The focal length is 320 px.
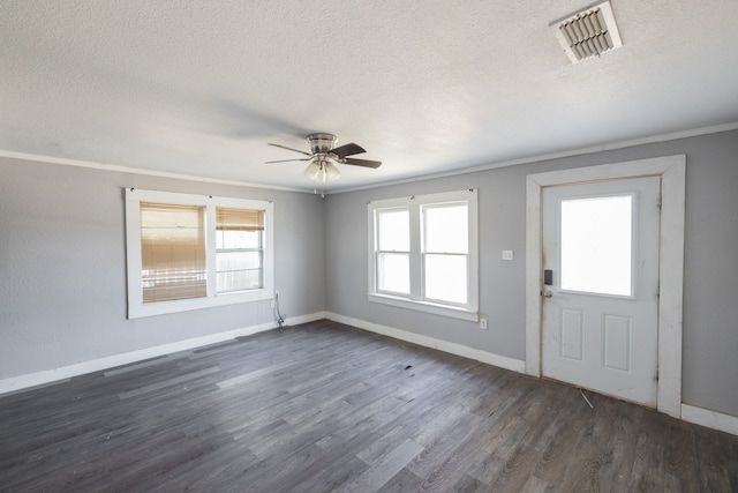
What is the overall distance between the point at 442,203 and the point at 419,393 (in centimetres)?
242

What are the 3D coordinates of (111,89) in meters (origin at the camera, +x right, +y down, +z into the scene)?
(-1.51, -0.92, 1.85)

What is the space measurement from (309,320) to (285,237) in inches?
62.5

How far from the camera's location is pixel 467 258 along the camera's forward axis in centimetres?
411

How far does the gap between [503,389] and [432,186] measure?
264 centimetres

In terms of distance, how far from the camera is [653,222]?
283 centimetres

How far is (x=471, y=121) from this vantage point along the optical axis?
2430 millimetres

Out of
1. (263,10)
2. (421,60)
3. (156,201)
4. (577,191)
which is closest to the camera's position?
(263,10)

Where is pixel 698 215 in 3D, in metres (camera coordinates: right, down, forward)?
(2.74, -0.26, 2.64)

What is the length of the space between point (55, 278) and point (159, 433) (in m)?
2.32

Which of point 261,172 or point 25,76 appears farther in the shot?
point 261,172

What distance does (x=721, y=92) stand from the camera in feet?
6.45

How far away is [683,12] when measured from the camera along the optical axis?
1266mm

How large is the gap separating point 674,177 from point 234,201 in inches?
203

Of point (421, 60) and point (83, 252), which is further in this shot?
point (83, 252)

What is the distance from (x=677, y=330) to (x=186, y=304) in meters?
5.45

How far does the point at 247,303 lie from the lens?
199 inches

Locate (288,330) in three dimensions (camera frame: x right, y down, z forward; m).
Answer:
(-1.33, 1.40, 5.25)

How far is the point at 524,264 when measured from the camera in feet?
11.8

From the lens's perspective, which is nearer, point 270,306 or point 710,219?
point 710,219

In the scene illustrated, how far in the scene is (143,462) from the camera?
2203mm

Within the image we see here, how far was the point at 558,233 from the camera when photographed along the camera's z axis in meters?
3.34

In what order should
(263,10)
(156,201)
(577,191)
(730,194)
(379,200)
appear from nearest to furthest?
(263,10) → (730,194) → (577,191) → (156,201) → (379,200)
